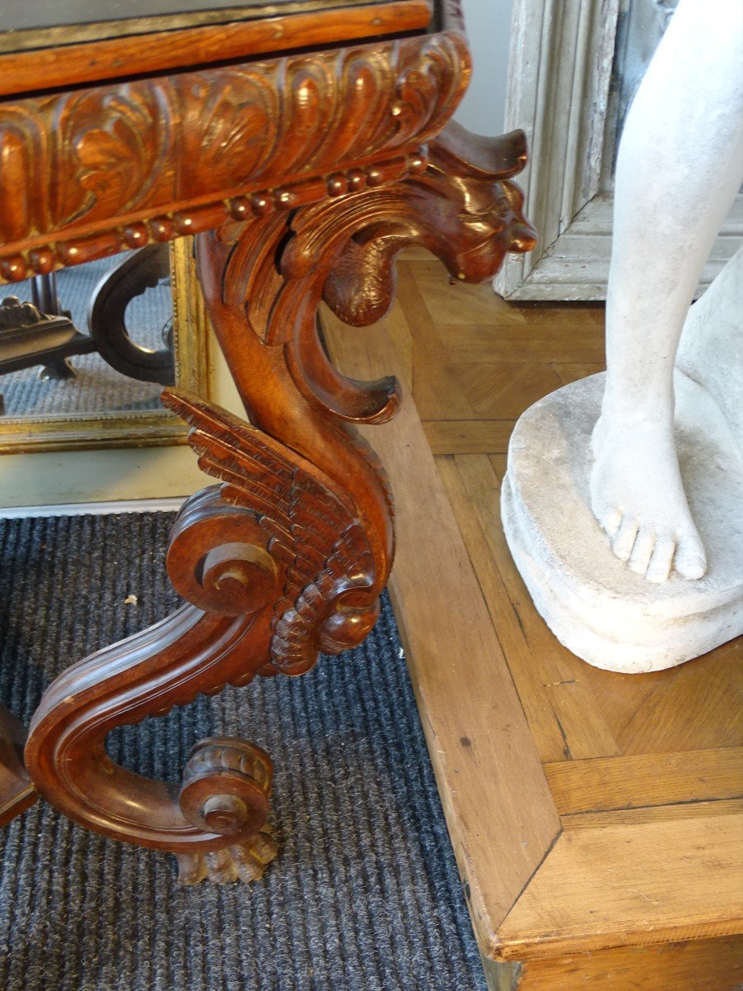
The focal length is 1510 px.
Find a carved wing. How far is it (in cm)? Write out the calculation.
Pixel: (286, 517)
Edge pixels: (186, 392), (343, 646)
Size in pixels = √((343 - 186)² + (646 - 392)²) = 299 px
Real size ≈ 24.9 cm
Depth = focal length × real size / size in pixels = 1510 × 24.9 / 299 = 125.7 cm
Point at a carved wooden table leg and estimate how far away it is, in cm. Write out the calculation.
Pixel: (269, 496)
Edge pixels: (133, 841), (454, 128)
Size in pixels = √((454 - 133)² + (841 - 128)²) = 782 px
Real size ≈ 65.1 cm
Depth = focal length × real size / size in pixels = 1510 × 65.1 / 782 = 125.7 cm
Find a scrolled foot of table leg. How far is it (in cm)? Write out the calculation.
Pixel: (229, 861)
Edge pixels: (178, 875), (277, 848)
Size in pixels = √((277 - 178)² + (875 - 848)²) = 103 px
Real size ≈ 10.2 cm
Depth = focal length × real size / size in pixels = 1510 × 10.2 / 103 = 149.5 cm
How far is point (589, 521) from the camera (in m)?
1.629
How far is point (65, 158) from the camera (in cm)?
94.2
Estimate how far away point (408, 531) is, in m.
1.770
